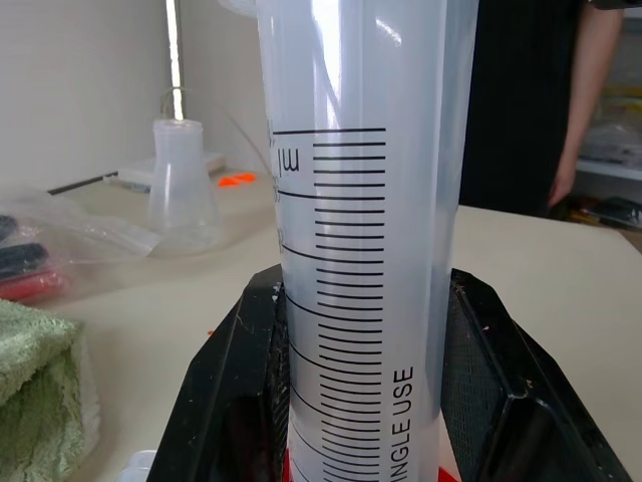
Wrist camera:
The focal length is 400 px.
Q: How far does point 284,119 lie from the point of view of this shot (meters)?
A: I'd estimate 0.066 meters.
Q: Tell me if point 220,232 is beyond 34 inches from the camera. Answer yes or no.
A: no
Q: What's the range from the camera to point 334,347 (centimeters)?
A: I'd say 7.3 centimeters.
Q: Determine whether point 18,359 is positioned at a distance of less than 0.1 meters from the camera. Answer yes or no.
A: no
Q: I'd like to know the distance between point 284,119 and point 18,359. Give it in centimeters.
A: I'd say 22.1 centimeters.
